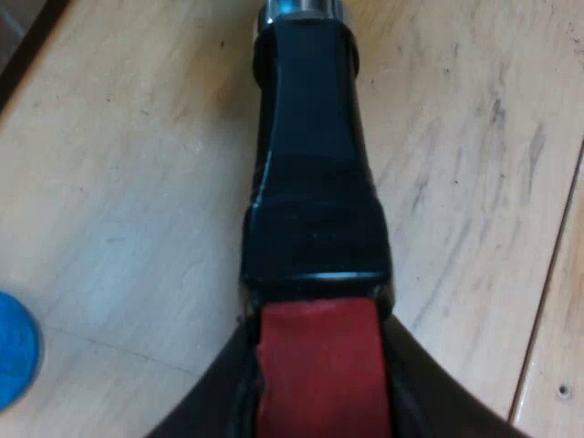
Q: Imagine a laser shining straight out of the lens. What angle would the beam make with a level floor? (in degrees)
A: Approximately 71°
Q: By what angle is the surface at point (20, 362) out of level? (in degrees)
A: Approximately 38°
